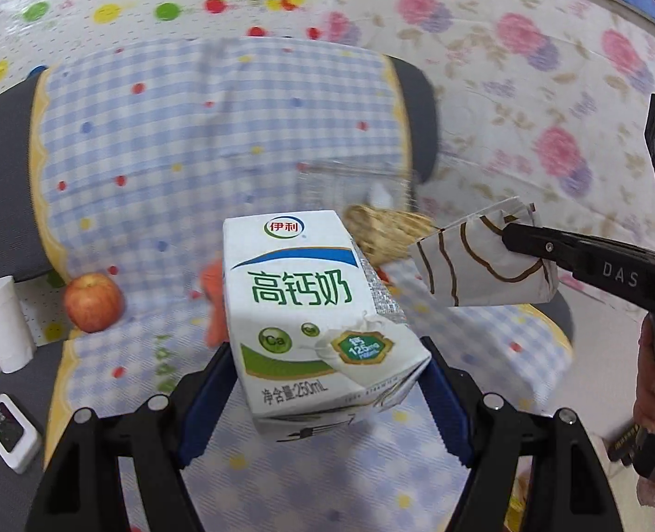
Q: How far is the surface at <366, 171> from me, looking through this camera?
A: 444 millimeters
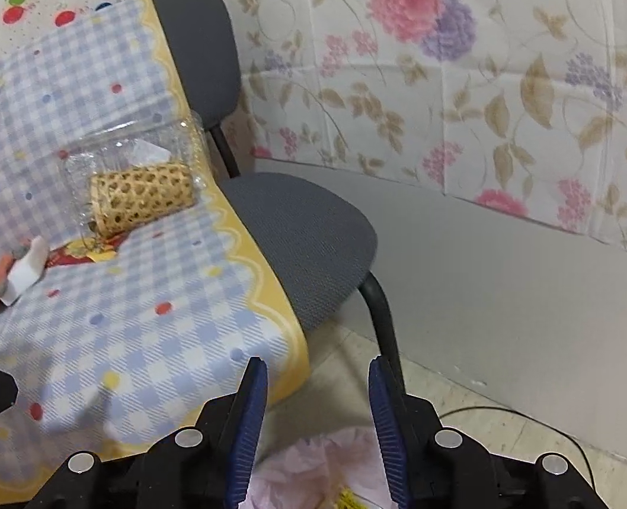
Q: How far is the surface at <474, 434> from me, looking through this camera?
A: 589 millimeters
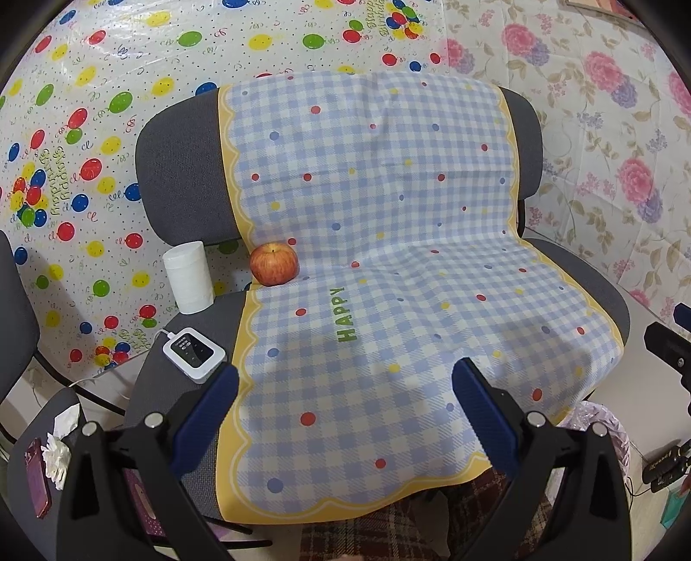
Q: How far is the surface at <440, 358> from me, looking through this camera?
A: 267 millimeters
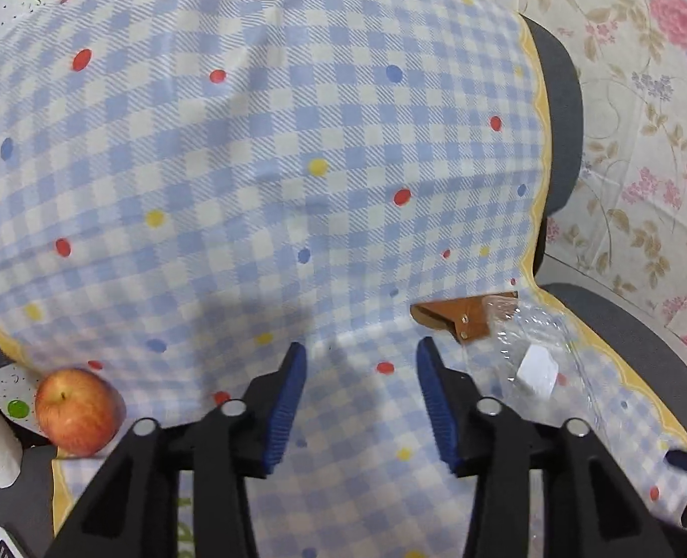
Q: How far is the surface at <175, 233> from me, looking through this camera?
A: 165 millimeters
